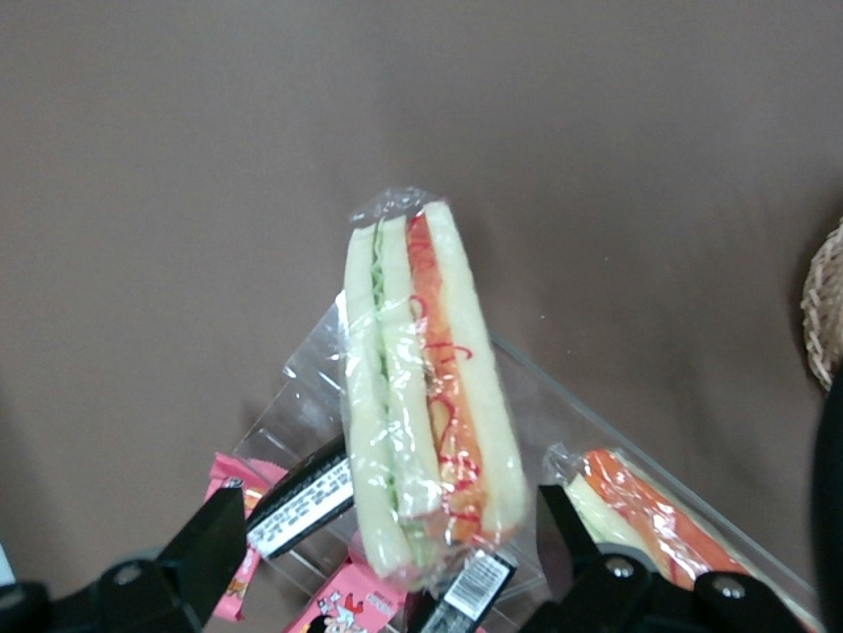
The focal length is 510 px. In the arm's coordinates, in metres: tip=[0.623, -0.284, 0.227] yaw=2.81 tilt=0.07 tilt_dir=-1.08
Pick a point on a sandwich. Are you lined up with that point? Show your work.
Sandwich: at (418, 394)
Going straight down, the gripper lands at: (395, 491)
Error right in the picture ~ 0.006 m
Error up in the picture ~ 0.028 m
Picture right, in the arm's axes = (cos(yaw), sin(yaw)) = (cos(2.81), sin(2.81)) = (-0.946, 0.326)
Picture up, in the arm's axes = (-sin(yaw), cos(yaw)) = (-0.326, -0.946)
Move = error right * picture right + error up * picture up = 0.006 * (-0.946, 0.326) + 0.028 * (-0.326, -0.946) = (-0.015, -0.025) m
Goal = tip + move = (0.623, -0.284) + (-0.015, -0.025) = (0.608, -0.309) m
Distance to move = sqrt((-0.015)**2 + (-0.025)**2) = 0.029 m
Lined up (within 0.02 m)? 0.029 >= 0.02, so no
